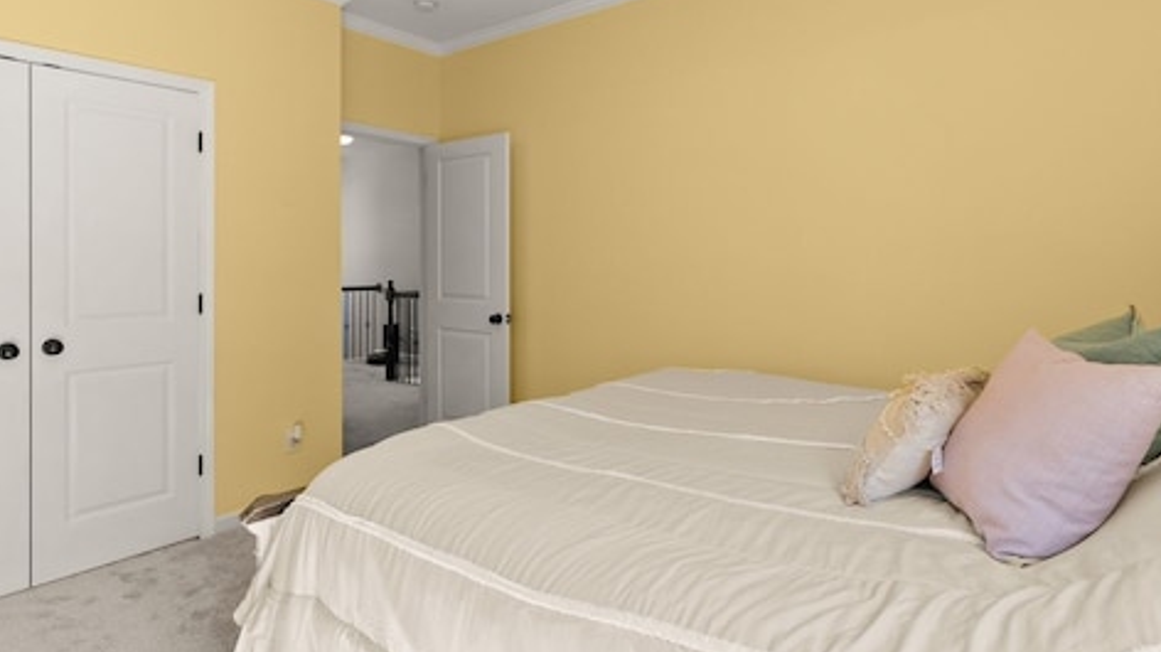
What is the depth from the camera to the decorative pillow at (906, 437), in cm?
142.7
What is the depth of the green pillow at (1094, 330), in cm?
177.3
